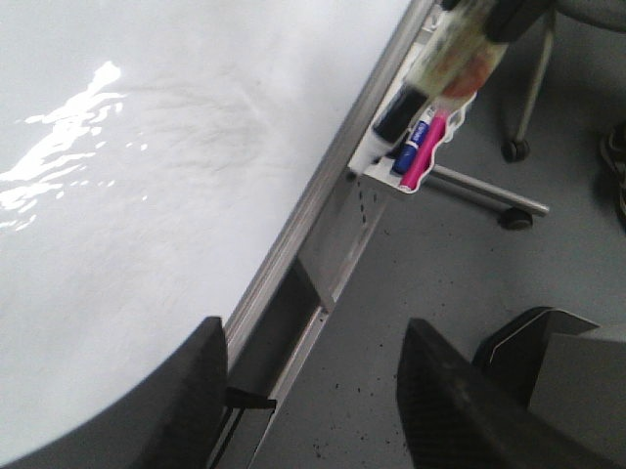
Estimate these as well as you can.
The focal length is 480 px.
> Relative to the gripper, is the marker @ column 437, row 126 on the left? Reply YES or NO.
NO
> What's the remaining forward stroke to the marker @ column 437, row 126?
About 420 millimetres
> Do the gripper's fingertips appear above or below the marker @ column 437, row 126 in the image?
Below
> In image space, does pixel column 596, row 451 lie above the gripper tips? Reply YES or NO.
NO
